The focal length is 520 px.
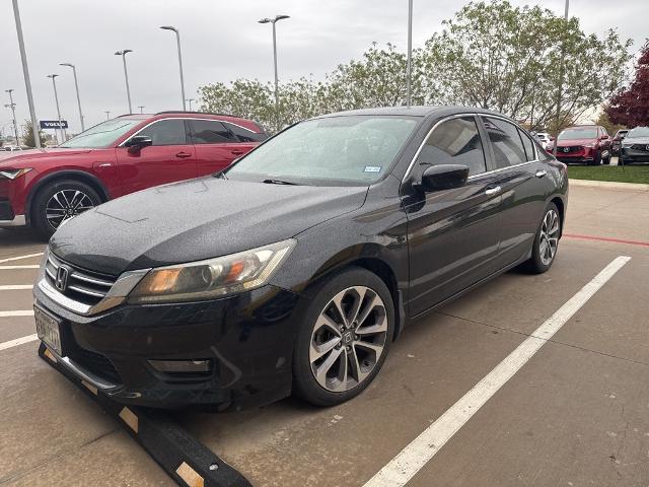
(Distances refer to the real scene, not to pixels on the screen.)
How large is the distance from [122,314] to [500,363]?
2169mm

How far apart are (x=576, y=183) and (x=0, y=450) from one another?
45.0 ft

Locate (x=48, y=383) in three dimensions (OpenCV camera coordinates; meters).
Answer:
(-1.56, 0.79, 2.95)

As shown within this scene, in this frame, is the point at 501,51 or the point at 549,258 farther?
the point at 501,51

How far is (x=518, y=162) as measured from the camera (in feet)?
14.2

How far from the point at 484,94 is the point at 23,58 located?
16909 millimetres

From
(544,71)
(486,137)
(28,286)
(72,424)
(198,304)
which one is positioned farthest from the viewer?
(544,71)

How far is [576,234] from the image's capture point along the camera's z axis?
22.5 feet

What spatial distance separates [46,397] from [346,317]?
1.67 metres

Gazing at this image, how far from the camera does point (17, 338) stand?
361 cm

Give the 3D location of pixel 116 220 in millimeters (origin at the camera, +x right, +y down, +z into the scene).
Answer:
(-1077, -118, 2701)

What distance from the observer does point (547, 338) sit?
3.49 meters

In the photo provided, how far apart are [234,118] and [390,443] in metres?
7.06

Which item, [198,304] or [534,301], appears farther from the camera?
[534,301]

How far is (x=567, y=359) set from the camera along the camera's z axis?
10.4 ft

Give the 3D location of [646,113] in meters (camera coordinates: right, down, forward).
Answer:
(10.70, -4.33, 17.38)

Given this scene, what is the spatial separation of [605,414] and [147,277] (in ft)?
7.39

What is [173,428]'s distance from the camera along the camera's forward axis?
91.2 inches

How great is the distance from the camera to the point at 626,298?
426cm

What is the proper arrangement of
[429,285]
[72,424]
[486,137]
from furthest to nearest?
1. [486,137]
2. [429,285]
3. [72,424]

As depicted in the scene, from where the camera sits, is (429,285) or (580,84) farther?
(580,84)

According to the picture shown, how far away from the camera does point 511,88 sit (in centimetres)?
1930

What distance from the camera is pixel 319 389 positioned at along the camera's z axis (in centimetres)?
252
